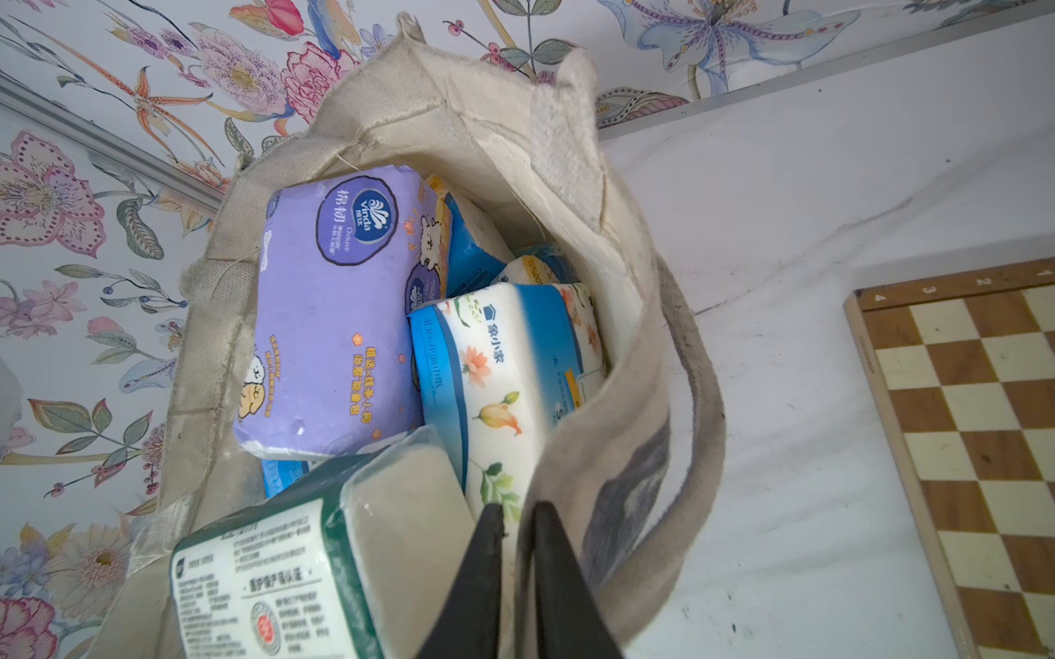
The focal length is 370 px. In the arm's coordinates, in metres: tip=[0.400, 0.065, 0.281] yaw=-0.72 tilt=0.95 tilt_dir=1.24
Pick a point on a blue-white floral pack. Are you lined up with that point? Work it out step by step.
Blue-white floral pack: at (503, 366)
Where the gripper would land if lowered straight down: (663, 496)
Gap right in the picture ≈ -0.024 m
Gap up in the picture ≈ 0.050 m
Picture right, in the arm's axes = (cos(yaw), sin(yaw)) = (cos(-0.72), sin(-0.72)) = (0.752, -0.659)
Picture up, in the arm's axes = (-sin(yaw), cos(yaw)) = (0.659, 0.752)
Move = gap right * picture right + gap up * picture up = -0.024 * (0.752, -0.659) + 0.050 * (0.659, 0.752) = (0.015, 0.053) m
New position = tip + move = (0.400, 0.065) + (0.015, 0.053) = (0.415, 0.118) m
Length of the move = sqrt(0.015^2 + 0.053^2) = 0.055 m
Lined up (within 0.02 m)? 0.055 >= 0.02, so no
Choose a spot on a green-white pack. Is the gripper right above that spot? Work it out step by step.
Green-white pack: at (256, 581)
Where the gripper would land if lowered straight down: (663, 496)
Gap right in the picture ≈ -0.106 m
Gap up in the picture ≈ -0.023 m
Picture right, in the arm's axes = (cos(yaw), sin(yaw)) = (cos(-0.72), sin(-0.72)) = (0.752, -0.659)
Picture up, in the arm's axes = (-sin(yaw), cos(yaw)) = (0.659, 0.752)
Move = gap right * picture right + gap up * picture up = -0.106 * (0.752, -0.659) + (-0.023) * (0.659, 0.752) = (-0.095, 0.053) m
New position = tip + move = (0.400, 0.065) + (-0.095, 0.053) = (0.305, 0.118) m
Length of the move = sqrt((-0.095)^2 + 0.053^2) = 0.109 m
Lined up (within 0.02 m)? 0.109 >= 0.02, so no
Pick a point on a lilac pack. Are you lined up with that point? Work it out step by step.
Lilac pack: at (332, 319)
Where the gripper would land if lowered straight down: (663, 496)
Gap right in the picture ≈ -0.108 m
Gap up in the picture ≈ 0.076 m
Picture right, in the arm's axes = (cos(yaw), sin(yaw)) = (cos(-0.72), sin(-0.72)) = (0.752, -0.659)
Picture up, in the arm's axes = (-sin(yaw), cos(yaw)) = (0.659, 0.752)
Move = gap right * picture right + gap up * picture up = -0.108 * (0.752, -0.659) + 0.076 * (0.659, 0.752) = (-0.031, 0.128) m
New position = tip + move = (0.400, 0.065) + (-0.031, 0.128) = (0.369, 0.193) m
Length of the move = sqrt((-0.031)^2 + 0.128^2) = 0.132 m
Lined up (within 0.02 m)? 0.132 >= 0.02, so no
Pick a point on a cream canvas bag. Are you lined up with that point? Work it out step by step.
Cream canvas bag: at (571, 171)
Where the gripper would land if lowered straight down: (663, 496)
Gap right in the picture ≈ 0.017 m (measured parallel to the ground, though from here the point appears left of the landing spot)
Gap up in the picture ≈ 0.107 m
Picture right, in the arm's axes = (cos(yaw), sin(yaw)) = (cos(-0.72), sin(-0.72)) = (0.752, -0.659)
Picture up, in the arm's axes = (-sin(yaw), cos(yaw)) = (0.659, 0.752)
Move = gap right * picture right + gap up * picture up = 0.017 * (0.752, -0.659) + 0.107 * (0.659, 0.752) = (0.083, 0.069) m
New position = tip + move = (0.400, 0.065) + (0.083, 0.069) = (0.483, 0.134) m
Length of the move = sqrt(0.083^2 + 0.069^2) = 0.108 m
Lined up (within 0.02 m)? 0.108 >= 0.02, so no
